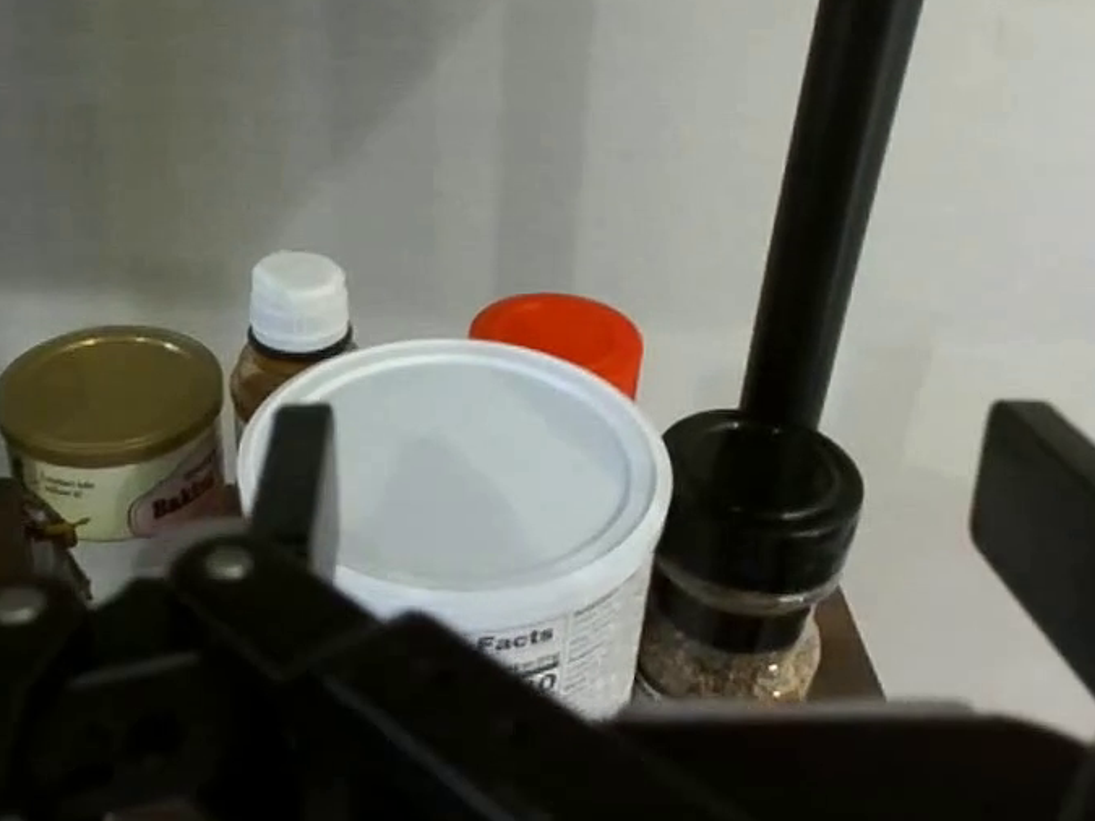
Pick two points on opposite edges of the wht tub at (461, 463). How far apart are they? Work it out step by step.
Real span ≈ 10.4 cm
Edge pixels: (275, 390), (648, 572)
Span in pixels = √((648 − 275)² + (572 − 390)²) = 415 px
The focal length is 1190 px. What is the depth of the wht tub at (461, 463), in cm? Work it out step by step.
Distance from the camera = focal length × real span / span in pixels = 1190 × 10.4 / 415 = 29.8 cm
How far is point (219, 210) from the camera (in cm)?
55.3
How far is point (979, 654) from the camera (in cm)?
70.3
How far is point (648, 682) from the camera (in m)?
0.323
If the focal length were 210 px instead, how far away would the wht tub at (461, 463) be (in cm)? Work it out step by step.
Distance from the camera = focal length × real span / span in pixels = 210 × 10.4 / 415 = 5.3 cm
